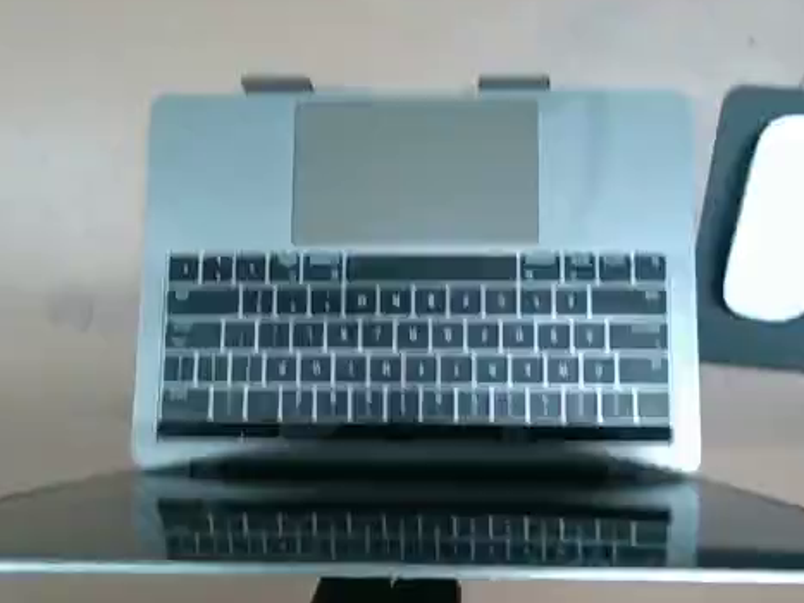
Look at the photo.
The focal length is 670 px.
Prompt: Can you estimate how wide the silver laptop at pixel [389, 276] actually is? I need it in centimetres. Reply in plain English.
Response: The real width of the silver laptop at pixel [389, 276] is roughly 20.0 centimeters.

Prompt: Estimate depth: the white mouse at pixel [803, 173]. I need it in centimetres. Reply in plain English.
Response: The camera sees the white mouse at pixel [803, 173] at a depth of 36.5 centimeters.

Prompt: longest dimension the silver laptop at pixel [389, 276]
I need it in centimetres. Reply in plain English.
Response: A ruler laid along the silver laptop at pixel [389, 276] would read about 30.0 centimeters.

